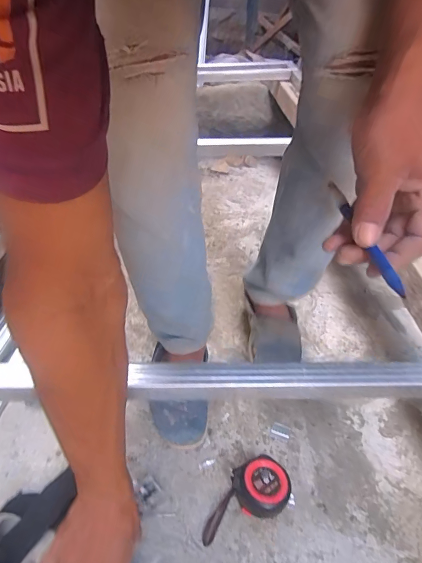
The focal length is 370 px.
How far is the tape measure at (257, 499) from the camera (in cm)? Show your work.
Endpoints: (202, 531), (291, 491)
Physical size ≈ 13.0 cm
Apparent size = sqrt((291 - 202)^2 + (531 - 491)^2) = 98 px
Distance = focal length * physical size / apparent size = 370 * 13.0 / 98 = 49.1 cm
